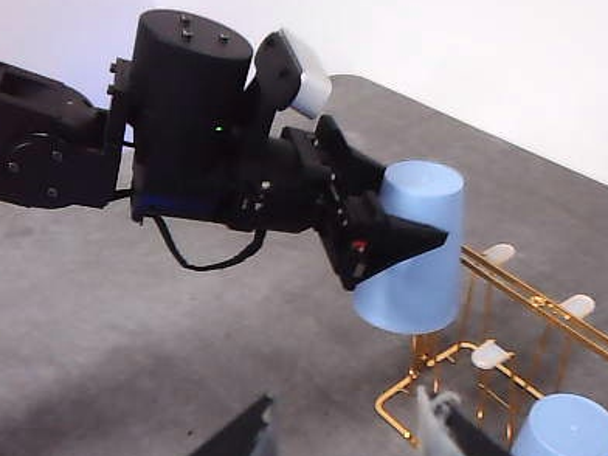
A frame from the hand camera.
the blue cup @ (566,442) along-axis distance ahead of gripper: 26.2 cm
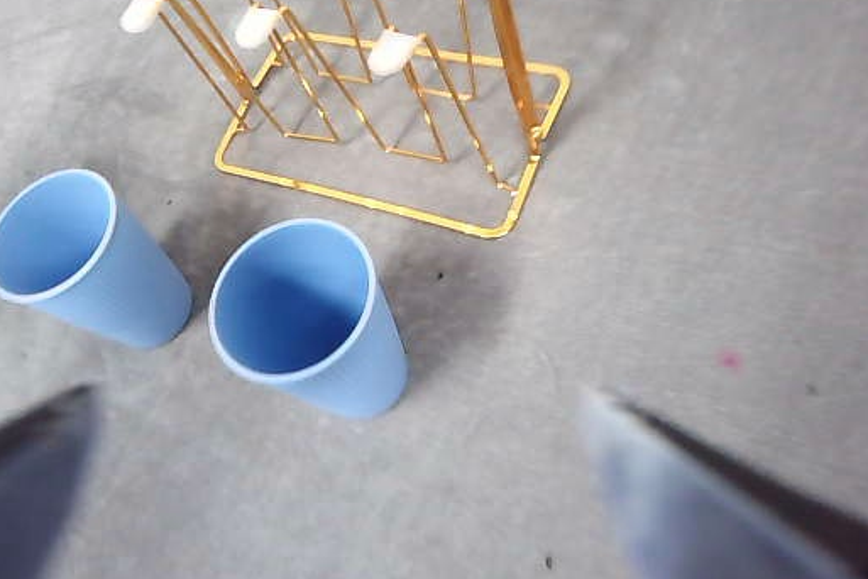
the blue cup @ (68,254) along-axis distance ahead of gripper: 34.4 cm
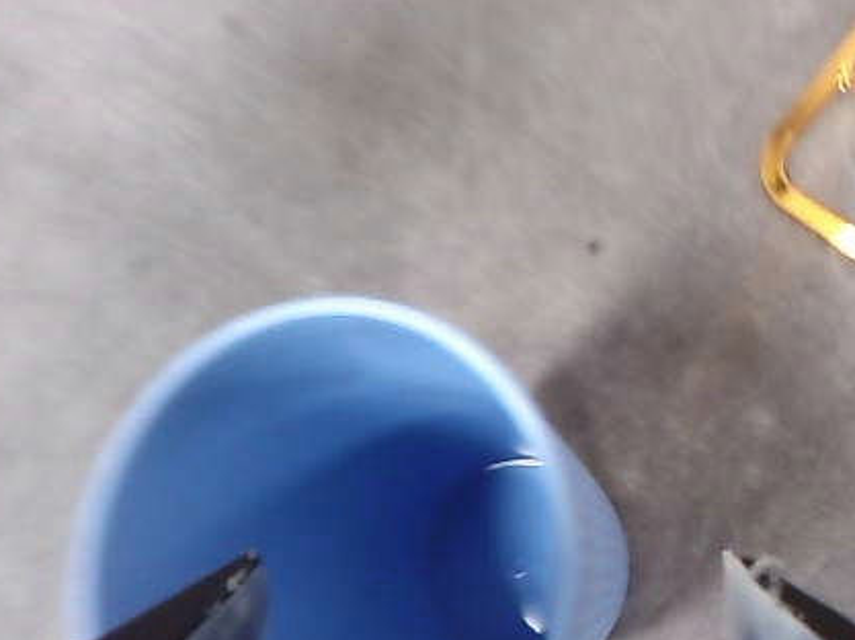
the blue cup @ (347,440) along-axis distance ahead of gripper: 7.2 cm
